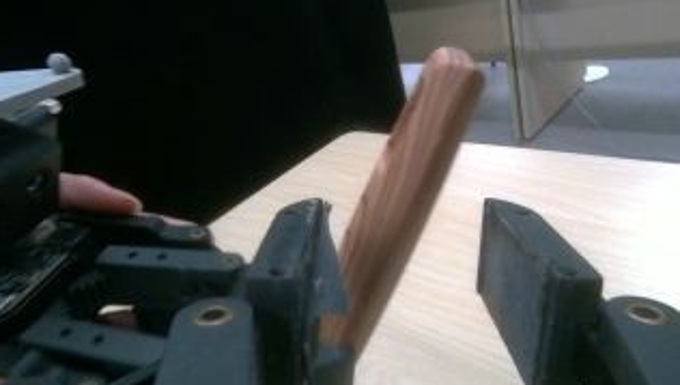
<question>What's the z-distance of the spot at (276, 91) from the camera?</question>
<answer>about 1.54 m</answer>
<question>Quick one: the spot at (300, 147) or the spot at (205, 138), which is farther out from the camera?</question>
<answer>the spot at (300, 147)</answer>
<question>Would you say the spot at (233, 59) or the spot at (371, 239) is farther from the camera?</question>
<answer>the spot at (233, 59)</answer>
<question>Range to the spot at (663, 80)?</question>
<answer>about 2.25 m</answer>
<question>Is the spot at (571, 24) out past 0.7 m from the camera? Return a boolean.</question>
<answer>true</answer>
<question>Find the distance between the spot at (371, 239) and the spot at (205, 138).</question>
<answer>about 1.30 m</answer>
